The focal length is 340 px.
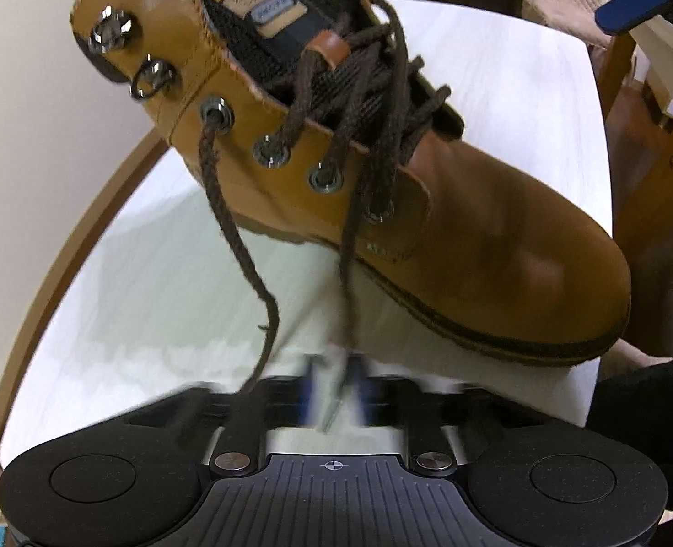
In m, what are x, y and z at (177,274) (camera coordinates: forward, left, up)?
(0.233, 0.117, 0.000)

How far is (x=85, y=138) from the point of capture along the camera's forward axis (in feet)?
3.57

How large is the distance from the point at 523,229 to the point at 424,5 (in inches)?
18.21

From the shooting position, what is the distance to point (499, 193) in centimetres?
14.8

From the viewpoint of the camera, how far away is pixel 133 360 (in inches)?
8.12

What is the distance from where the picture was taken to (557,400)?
152 mm

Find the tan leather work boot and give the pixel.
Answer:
[424, 234]

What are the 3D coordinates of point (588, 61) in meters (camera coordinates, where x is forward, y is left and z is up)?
(0.286, -0.326, 0.276)

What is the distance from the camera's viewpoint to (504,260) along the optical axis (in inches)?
5.64

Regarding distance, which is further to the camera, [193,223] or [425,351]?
[193,223]

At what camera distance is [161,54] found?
9.3 cm

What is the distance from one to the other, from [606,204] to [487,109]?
5.24 inches

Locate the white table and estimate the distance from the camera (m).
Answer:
[149, 298], 0.228 m

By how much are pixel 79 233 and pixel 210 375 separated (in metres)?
1.51

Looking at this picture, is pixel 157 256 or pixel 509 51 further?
pixel 509 51

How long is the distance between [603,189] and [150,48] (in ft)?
0.99

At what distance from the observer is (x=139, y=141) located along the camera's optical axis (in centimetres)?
135.7

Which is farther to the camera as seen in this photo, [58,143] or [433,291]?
[58,143]

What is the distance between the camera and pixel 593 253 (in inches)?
5.13
